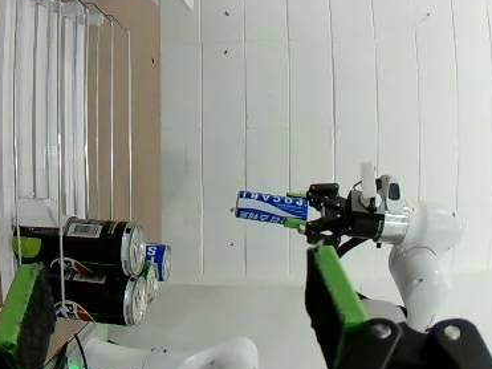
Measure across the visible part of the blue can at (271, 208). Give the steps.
Physical size ≈ 13.2 cm
Edges: (236, 204), (308, 213)
Apparent size = √((308 − 236)² + (213 − 204)²) = 73 px
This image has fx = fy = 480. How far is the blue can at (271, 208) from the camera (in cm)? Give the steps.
Distance from the camera = focal length × physical size / apparent size = 480 × 13.2 / 73 = 86.8 cm
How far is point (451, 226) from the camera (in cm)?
80.3
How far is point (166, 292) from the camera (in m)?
2.140
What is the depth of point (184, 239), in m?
2.157
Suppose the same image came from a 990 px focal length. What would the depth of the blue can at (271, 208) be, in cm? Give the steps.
Distance from the camera = focal length × physical size / apparent size = 990 × 13.2 / 73 = 179.0 cm
